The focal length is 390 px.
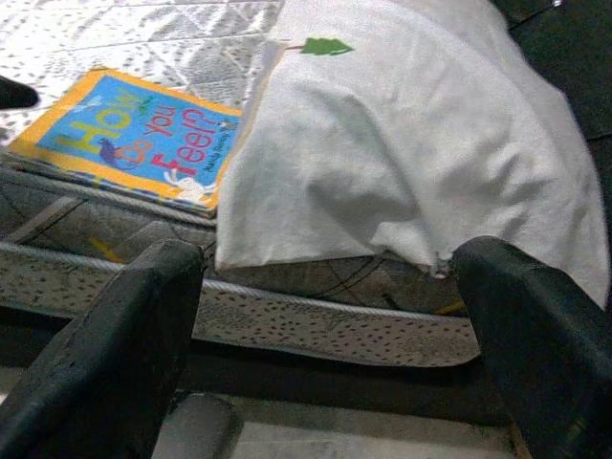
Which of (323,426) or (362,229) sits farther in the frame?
(323,426)

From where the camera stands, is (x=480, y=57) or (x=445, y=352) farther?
(x=445, y=352)

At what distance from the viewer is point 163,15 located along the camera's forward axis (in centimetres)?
57.0

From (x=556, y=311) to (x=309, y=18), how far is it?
0.383m

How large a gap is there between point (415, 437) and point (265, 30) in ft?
2.390

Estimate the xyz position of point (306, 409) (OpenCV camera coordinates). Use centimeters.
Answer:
(-0.2, 31.0, 65.7)

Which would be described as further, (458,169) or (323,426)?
(323,426)

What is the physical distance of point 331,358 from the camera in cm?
50.8

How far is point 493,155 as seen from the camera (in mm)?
305

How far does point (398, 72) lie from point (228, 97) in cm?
24.9

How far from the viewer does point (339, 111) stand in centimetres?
30.2

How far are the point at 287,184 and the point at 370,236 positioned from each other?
0.286 ft

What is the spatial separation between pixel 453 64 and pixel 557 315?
0.312 m

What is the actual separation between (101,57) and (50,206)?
22.8 centimetres

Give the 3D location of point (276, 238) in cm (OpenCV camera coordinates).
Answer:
(-2.6, 1.1, 33.6)

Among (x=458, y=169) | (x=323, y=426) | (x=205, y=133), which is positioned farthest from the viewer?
(x=323, y=426)

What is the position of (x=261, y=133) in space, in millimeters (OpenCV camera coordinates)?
(-37, -75, 315)

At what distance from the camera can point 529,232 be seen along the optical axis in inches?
12.54

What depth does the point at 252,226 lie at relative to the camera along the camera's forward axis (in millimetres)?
331

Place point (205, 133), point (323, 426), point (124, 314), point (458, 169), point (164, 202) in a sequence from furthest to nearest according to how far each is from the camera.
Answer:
point (323, 426) → point (205, 133) → point (164, 202) → point (458, 169) → point (124, 314)

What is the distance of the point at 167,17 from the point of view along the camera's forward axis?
1.868ft

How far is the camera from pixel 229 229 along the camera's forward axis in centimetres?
33.0

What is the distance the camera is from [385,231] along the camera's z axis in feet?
1.092
